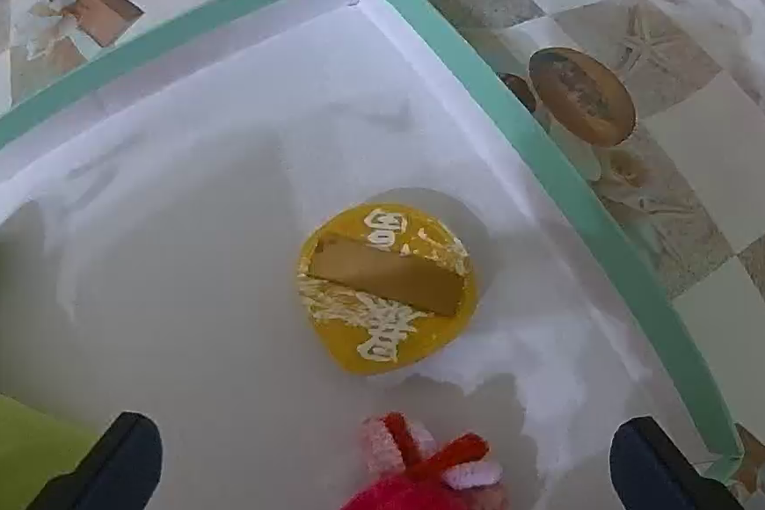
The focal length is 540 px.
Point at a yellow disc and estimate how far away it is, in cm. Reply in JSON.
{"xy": [373, 336], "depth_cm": 14.8}
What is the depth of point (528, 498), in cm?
14.5
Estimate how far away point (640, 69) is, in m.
0.210
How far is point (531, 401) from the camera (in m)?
0.156
